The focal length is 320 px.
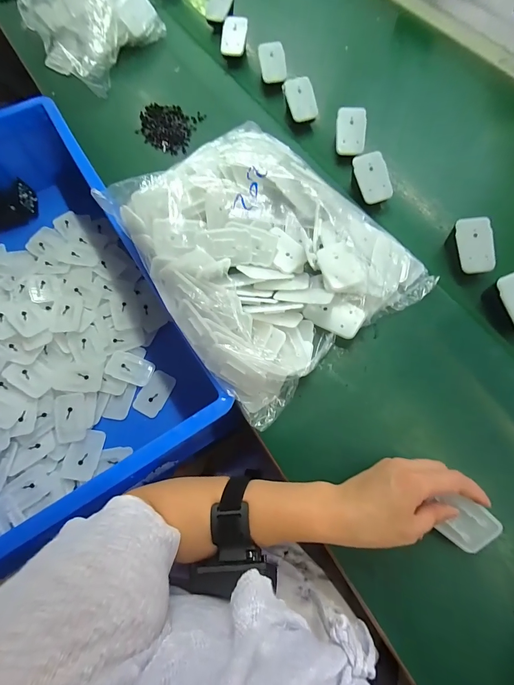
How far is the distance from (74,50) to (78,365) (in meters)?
0.562

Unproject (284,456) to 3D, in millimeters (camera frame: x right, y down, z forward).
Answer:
(31, 128, 361)

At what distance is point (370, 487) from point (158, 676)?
0.643ft

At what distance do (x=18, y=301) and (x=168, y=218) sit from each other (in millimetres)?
323

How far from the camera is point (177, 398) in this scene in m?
0.507

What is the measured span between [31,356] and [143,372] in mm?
163

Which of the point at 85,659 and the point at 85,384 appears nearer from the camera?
the point at 85,659

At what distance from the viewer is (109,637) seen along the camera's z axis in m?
0.166

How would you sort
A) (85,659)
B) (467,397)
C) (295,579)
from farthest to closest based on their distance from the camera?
(467,397)
(295,579)
(85,659)

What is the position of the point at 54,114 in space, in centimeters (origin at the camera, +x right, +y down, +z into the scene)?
(-32.8, -36.8, 51.8)

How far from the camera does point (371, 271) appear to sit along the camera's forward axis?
378mm

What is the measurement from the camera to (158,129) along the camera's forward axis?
513mm

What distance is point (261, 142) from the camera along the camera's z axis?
42.9 cm

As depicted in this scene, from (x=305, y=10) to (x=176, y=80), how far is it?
0.376 metres

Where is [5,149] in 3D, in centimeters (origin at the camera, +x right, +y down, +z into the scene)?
(-43.4, -33.3, 55.3)

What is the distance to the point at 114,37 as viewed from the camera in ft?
1.782

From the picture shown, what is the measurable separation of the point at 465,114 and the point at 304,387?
683 mm

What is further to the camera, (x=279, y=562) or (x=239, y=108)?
(x=239, y=108)

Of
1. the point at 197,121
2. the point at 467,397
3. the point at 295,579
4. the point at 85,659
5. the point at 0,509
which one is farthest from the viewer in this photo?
the point at 197,121

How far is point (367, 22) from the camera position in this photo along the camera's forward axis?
27.32 inches

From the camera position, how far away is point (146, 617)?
19.1 cm

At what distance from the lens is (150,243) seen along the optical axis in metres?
0.373
